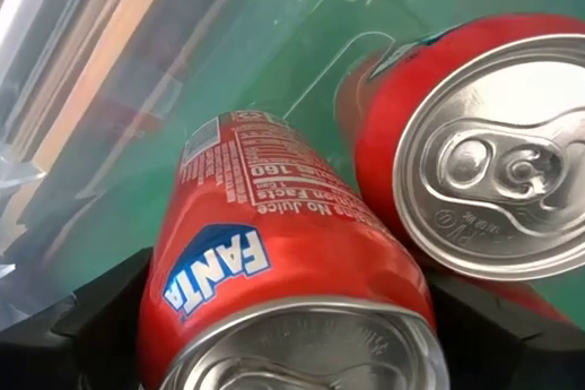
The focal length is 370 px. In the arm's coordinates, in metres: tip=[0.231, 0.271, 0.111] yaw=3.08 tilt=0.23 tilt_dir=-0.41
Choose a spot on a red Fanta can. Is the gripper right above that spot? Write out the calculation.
Red Fanta can: at (271, 254)
Going straight down, the gripper lands at: (274, 265)
Offset right in the image ≈ 0.006 m
Offset up in the image ≈ 0.023 m
Image right, in the arm's axes = (cos(yaw), sin(yaw)) = (cos(3.08), sin(3.08)) = (-0.998, 0.062)
Image up, in the arm's axes = (-sin(yaw), cos(yaw)) = (-0.062, -0.998)
Move = offset right × image right + offset up × image up = 0.006 × (-0.998, 0.062) + 0.023 × (-0.062, -0.998) = (-0.007, -0.023) m
Goal = tip + move = (0.231, 0.271) + (-0.007, -0.023) = (0.224, 0.248) m
Length of the move = √((-0.007)² + (-0.023)²) = 0.024 m
Lined up (within 0.02 m)? 0.024 ≥ 0.02, so no
